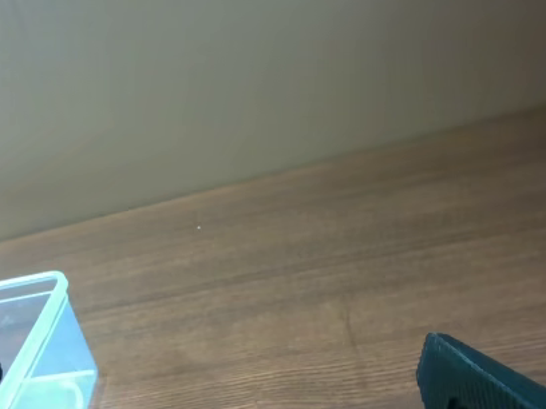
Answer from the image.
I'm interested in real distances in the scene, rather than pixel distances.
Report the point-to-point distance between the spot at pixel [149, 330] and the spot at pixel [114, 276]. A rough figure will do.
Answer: The spot at pixel [149, 330] and the spot at pixel [114, 276] sit about 12 cm from each other.
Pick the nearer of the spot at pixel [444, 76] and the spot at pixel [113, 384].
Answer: Between the spot at pixel [444, 76] and the spot at pixel [113, 384], the lens is nearest to the spot at pixel [113, 384].
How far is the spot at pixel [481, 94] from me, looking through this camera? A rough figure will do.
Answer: Along the camera's viewing axis, the spot at pixel [481, 94] is 63 cm out.
